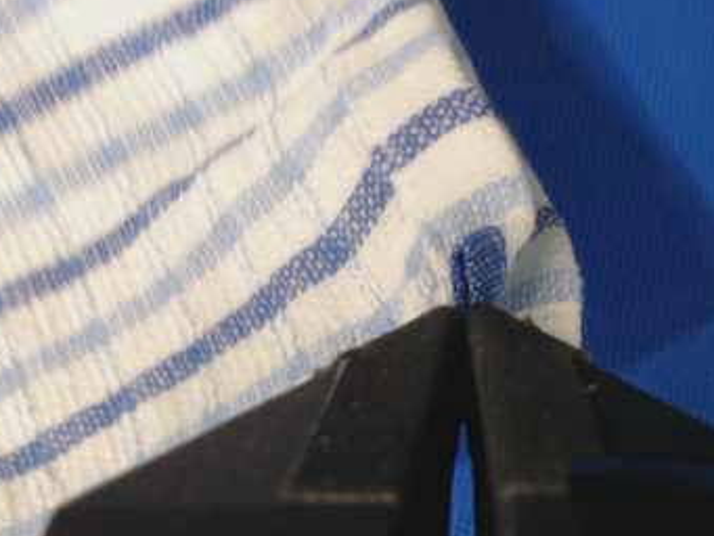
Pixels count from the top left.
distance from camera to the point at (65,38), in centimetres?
21.9 centimetres
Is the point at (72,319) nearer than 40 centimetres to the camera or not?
yep
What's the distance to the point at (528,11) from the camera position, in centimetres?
23.5 centimetres
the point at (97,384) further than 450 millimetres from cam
nope
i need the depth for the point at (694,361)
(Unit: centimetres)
21.8 centimetres
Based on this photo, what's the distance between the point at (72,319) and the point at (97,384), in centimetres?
1.1 centimetres
